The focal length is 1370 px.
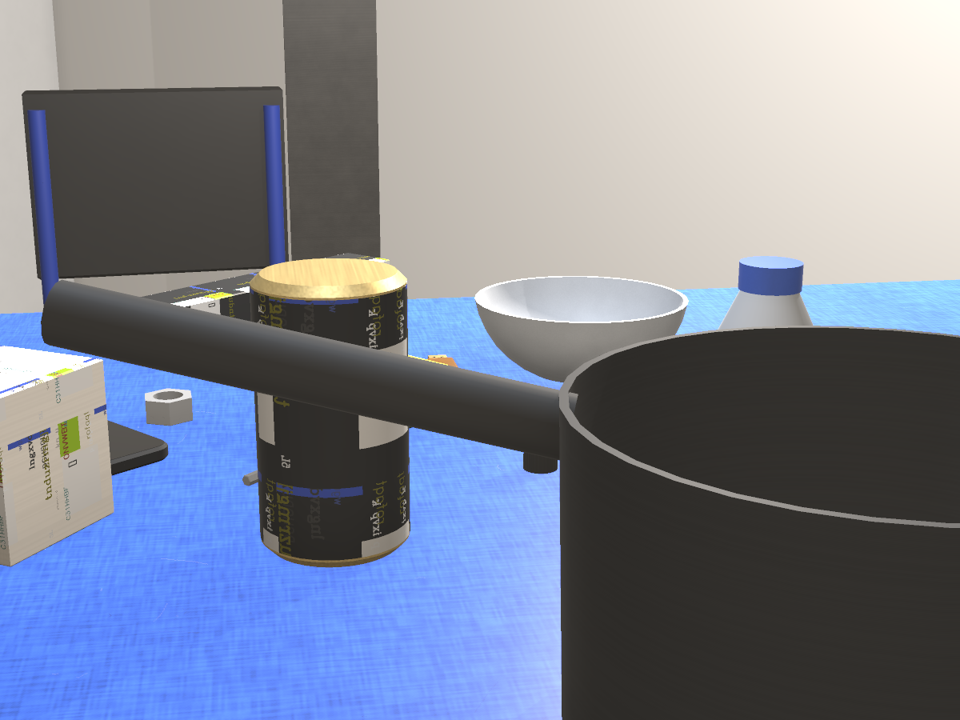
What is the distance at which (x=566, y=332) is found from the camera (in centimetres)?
80.4

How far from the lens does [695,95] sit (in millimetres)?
3220

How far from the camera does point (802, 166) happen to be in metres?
3.133

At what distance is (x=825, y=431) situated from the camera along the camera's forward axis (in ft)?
1.711

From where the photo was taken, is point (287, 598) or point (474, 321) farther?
point (474, 321)

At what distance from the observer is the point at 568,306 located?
925 mm

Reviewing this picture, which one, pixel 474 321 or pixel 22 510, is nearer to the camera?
pixel 22 510

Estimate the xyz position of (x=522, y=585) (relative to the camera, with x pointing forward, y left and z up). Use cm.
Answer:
(56.4, -1.7, -9.3)

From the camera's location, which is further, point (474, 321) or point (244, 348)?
point (474, 321)

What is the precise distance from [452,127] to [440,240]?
11.97 inches

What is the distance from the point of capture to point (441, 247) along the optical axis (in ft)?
12.041

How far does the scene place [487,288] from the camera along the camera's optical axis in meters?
0.890

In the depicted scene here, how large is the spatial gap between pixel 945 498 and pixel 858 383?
54 mm

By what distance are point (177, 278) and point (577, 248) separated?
1365 millimetres

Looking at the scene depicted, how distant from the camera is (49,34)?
417.2 centimetres

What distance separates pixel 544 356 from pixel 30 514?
0.336 m

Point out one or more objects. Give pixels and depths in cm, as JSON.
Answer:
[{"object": "nut", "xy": [169, 406], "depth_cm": 76.2}]

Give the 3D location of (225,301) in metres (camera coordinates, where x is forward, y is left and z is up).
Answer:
(0.903, 0.168, 0.039)
